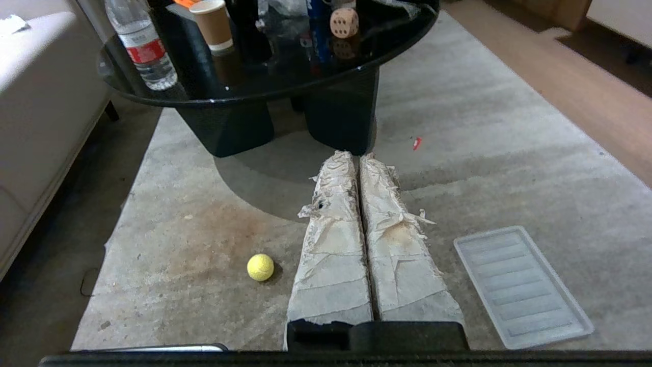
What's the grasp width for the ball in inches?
2.7 inches
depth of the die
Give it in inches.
28.4 inches
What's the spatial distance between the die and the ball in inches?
23.5 inches
